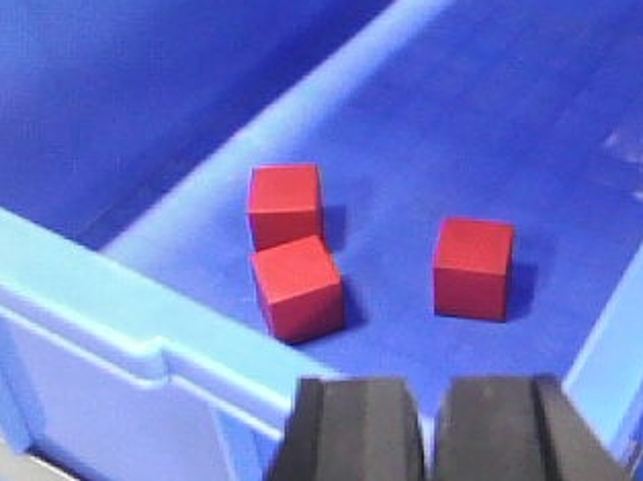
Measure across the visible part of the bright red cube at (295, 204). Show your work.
Real size ≈ 3.7 cm
Endpoints: (247, 209), (321, 202)
Apparent size = sqrt((321 - 247)^2 + (209 - 202)^2) = 74 px
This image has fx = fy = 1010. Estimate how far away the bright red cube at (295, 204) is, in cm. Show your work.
Distance = focal length * real size / apparent size = 1010 * 3.7 / 74 = 50.5 cm
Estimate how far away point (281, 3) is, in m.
0.637
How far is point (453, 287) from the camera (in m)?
0.485
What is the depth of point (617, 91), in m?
0.640
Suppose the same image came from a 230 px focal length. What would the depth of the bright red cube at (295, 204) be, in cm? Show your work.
Distance = focal length * real size / apparent size = 230 * 3.7 / 74 = 11.5 cm
